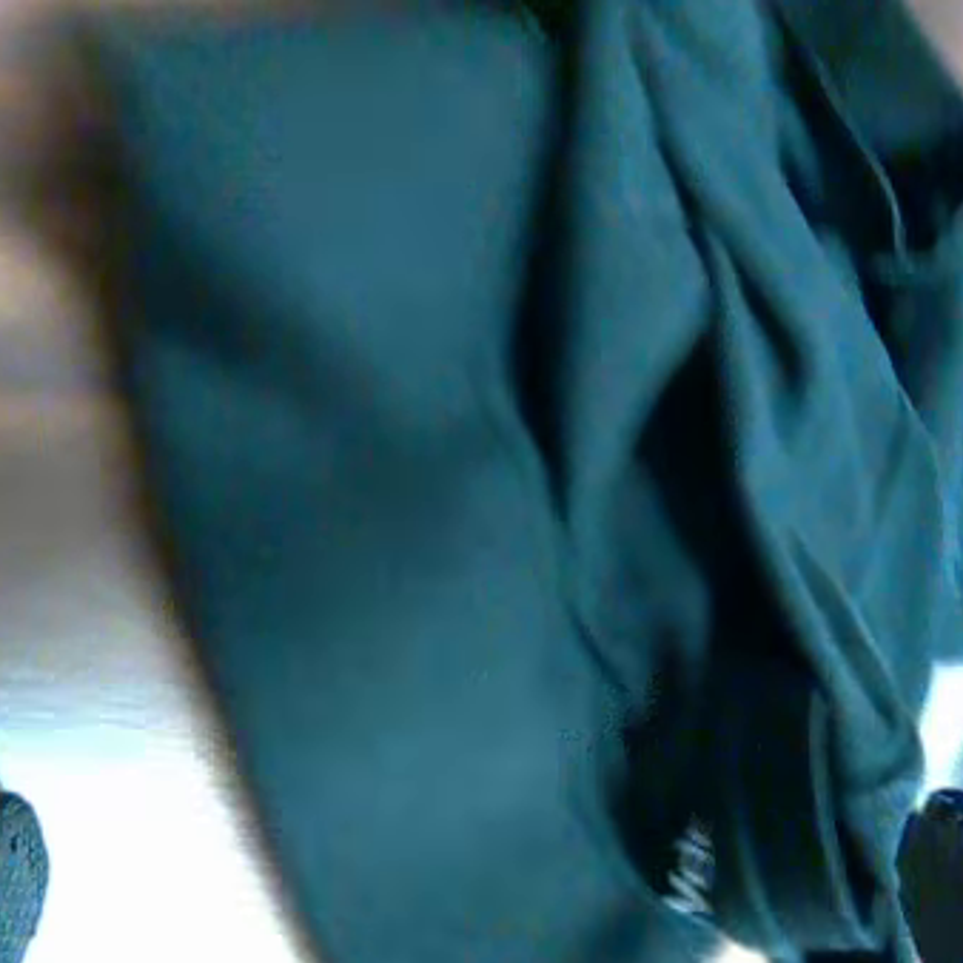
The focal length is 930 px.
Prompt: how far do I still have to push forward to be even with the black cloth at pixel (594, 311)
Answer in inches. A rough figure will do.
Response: 3 in.

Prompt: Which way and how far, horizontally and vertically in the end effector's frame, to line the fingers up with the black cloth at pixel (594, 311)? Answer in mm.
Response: Right by 19 mm, then up by 37 mm.

